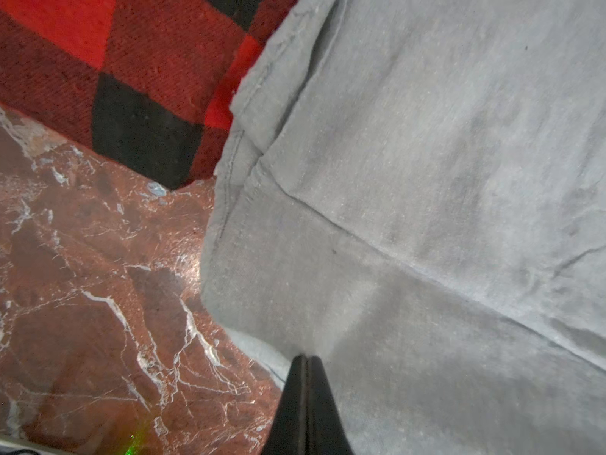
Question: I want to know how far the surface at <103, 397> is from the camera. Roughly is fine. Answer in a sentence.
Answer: The camera sees the surface at <103, 397> at a depth of 19 cm.

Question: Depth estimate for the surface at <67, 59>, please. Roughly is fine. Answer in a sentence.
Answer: The photo places the surface at <67, 59> at a depth of 9 cm.

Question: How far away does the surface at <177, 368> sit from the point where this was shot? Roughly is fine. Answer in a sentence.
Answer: From where the picture was taken, the surface at <177, 368> is about 19 cm away.

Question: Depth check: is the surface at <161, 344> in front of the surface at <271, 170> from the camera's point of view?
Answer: No.

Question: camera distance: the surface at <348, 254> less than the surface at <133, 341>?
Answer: Yes.

